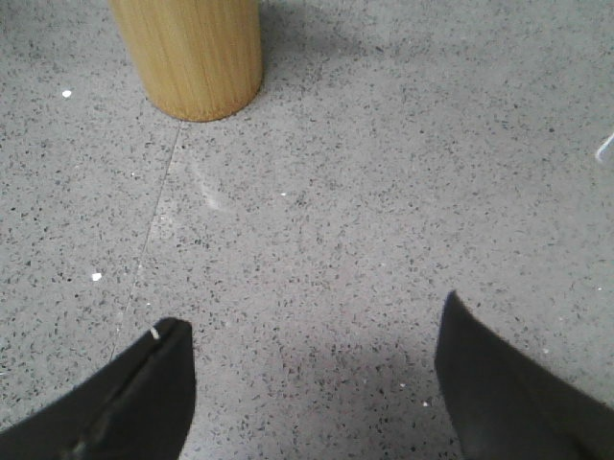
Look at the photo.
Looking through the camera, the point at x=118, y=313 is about 250 millimetres away.
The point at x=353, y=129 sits 305 millimetres from the camera.
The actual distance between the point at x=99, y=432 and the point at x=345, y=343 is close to 185 millimetres.
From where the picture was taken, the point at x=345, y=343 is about 244 millimetres away.
